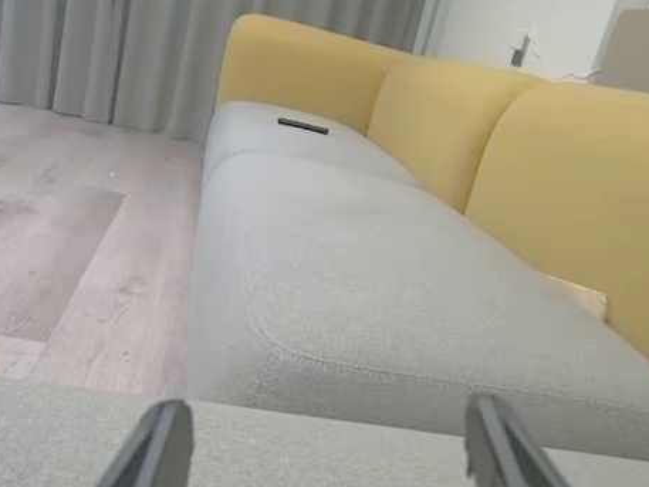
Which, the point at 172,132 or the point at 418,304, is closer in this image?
the point at 418,304

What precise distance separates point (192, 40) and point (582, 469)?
3531 mm

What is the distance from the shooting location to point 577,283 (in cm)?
119.3

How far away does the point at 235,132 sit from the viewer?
2.02 m

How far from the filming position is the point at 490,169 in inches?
66.82

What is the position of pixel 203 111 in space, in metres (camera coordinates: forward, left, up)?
(3.807, 0.635, 0.682)

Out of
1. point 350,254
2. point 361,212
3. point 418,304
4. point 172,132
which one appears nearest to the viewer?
point 418,304

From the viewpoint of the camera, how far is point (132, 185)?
257.9cm

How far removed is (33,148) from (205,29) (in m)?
1.28

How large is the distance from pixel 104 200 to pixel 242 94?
0.91 m

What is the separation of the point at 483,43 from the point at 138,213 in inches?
59.18

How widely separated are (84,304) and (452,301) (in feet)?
3.02

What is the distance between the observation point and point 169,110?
377.9 centimetres

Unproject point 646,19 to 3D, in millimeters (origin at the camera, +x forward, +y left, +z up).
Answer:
(1810, -796, 549)

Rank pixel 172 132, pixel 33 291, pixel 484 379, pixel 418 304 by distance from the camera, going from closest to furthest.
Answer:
1. pixel 484 379
2. pixel 418 304
3. pixel 33 291
4. pixel 172 132

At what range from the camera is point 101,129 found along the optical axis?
3.49 metres

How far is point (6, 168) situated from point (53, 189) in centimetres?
23.4

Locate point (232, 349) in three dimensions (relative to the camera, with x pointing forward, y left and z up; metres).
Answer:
(0.715, 0.096, -0.111)

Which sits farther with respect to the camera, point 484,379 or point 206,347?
point 206,347

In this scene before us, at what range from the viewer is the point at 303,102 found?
296.2 cm

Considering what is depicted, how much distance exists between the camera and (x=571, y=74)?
2.08 m

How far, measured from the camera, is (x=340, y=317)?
729mm

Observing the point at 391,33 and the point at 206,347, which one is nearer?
the point at 206,347
